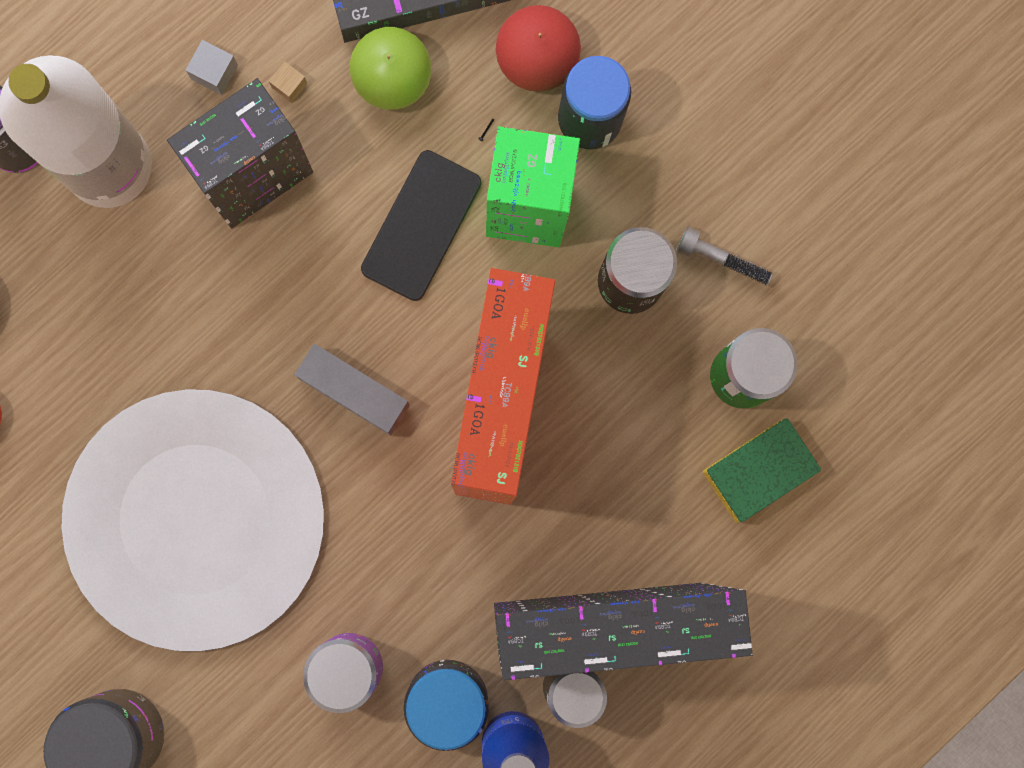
depth of the can at x=637, y=270: 1.6 metres
straight-line distance the can at x=637, y=270 to the block at x=211, y=67: 0.5 metres
spatial distance the cube at x=288, y=82 to the surface at x=584, y=139: 0.3 metres
camera range to the jar at x=446, y=705: 1.6 metres
real distance the jar at x=446, y=705 to the surface at x=728, y=162: 0.6 metres
farther of the surface at x=653, y=608 and the cube at x=288, y=82: the cube at x=288, y=82
